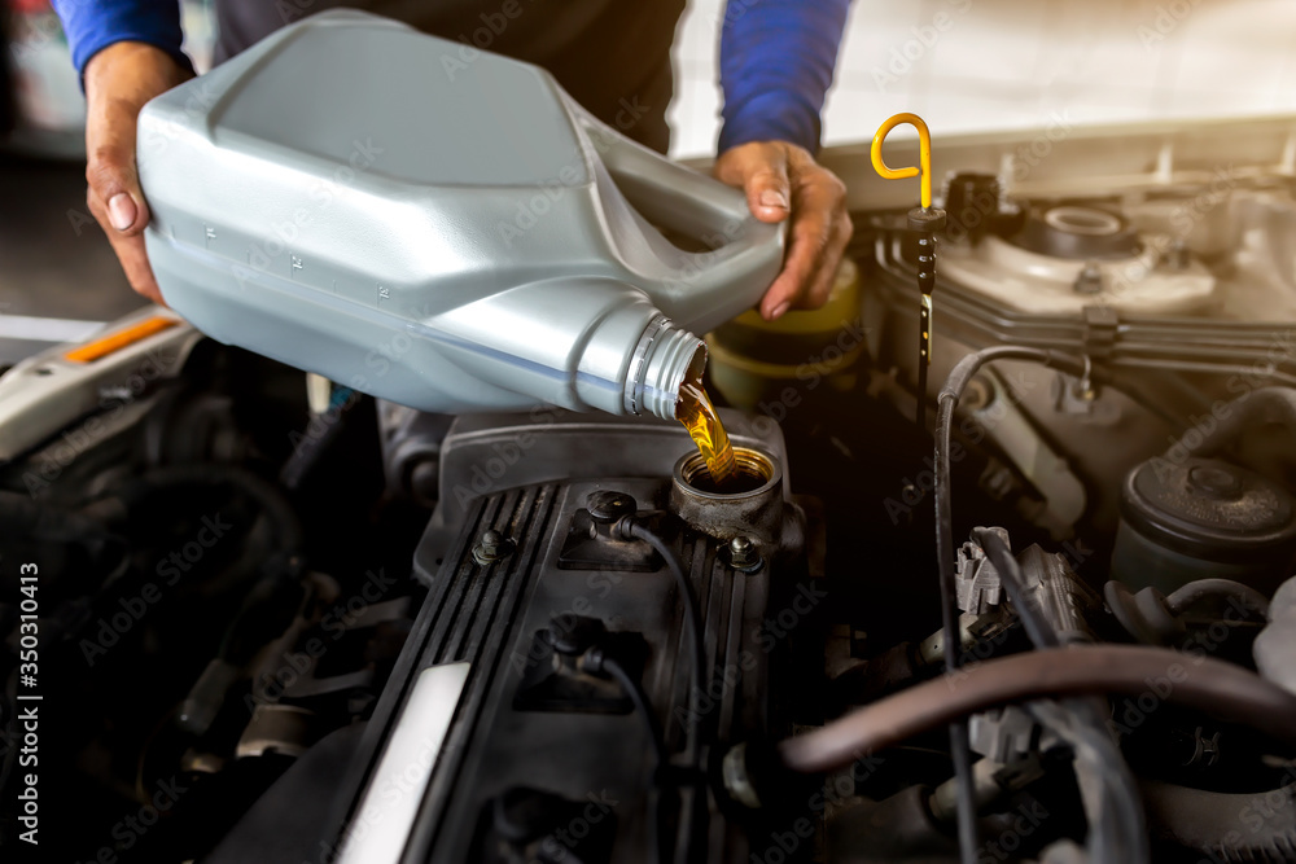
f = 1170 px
closer to camera: the bottle spout at (662, 368) or the bottle handle at (695, 220)?

the bottle spout

